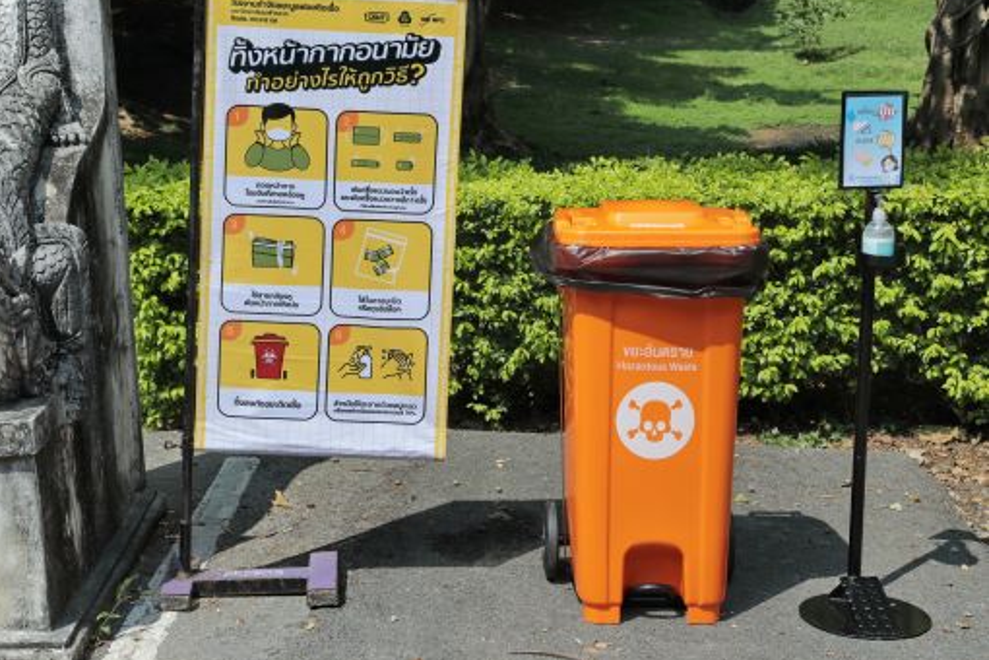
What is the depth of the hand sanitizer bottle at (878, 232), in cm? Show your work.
Edge pixels: (879, 198), (879, 258)
Real span ≈ 21.8 cm
Apparent span = 258 − 198 = 60 px
Focal length ≈ 1320 px
Distance from the camera = focal length × real span / apparent span = 1320 × 21.8 / 60 = 479.6 cm
